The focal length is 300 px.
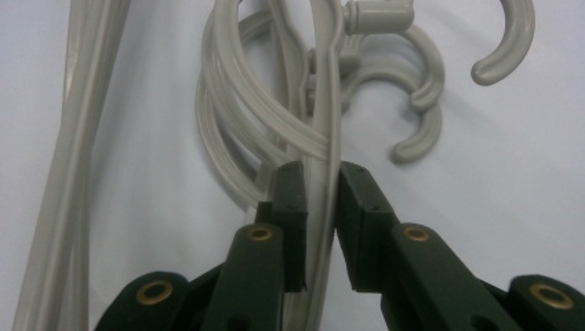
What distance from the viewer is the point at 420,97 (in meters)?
0.167

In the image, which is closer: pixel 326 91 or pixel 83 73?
pixel 326 91

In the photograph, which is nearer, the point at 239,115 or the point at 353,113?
the point at 239,115

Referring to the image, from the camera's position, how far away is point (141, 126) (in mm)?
157

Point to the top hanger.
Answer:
[337,104]

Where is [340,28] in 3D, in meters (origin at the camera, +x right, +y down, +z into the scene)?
(0.019, -0.054, 0.117)

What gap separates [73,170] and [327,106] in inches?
4.33

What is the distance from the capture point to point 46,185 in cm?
13.9

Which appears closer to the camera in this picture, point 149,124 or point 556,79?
point 149,124

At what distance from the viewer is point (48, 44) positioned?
0.169 meters

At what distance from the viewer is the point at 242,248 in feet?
0.204

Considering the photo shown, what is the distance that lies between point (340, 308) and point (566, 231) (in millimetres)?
121

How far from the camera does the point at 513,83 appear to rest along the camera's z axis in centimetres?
17.9

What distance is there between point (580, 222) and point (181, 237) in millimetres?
198

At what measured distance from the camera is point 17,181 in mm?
144

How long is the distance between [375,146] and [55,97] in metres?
0.173

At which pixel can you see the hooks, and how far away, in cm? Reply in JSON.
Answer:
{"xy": [421, 90], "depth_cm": 16.8}

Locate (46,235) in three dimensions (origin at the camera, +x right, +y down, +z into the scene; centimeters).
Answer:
(-9.7, 2.8, 11.8)

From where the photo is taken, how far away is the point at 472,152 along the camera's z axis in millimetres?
163
